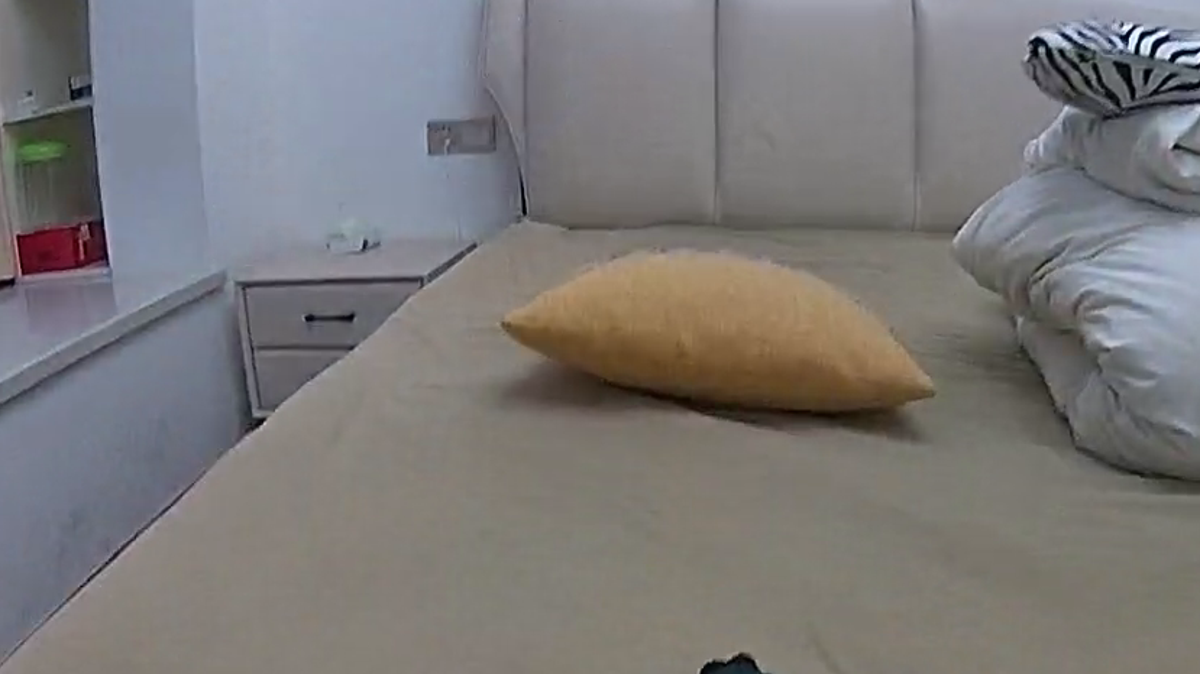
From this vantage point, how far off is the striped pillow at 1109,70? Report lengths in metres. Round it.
0.70 metres
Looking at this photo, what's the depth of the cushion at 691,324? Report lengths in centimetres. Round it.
84 centimetres
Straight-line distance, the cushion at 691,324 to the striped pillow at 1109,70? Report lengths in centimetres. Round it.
49 centimetres
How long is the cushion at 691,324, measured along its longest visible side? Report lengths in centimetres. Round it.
37 centimetres
